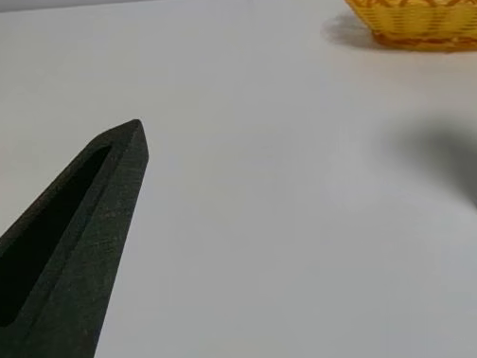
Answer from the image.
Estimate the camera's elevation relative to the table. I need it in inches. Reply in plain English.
It's 8.1 inches up.
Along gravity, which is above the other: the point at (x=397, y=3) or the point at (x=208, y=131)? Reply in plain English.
It's the point at (x=397, y=3).
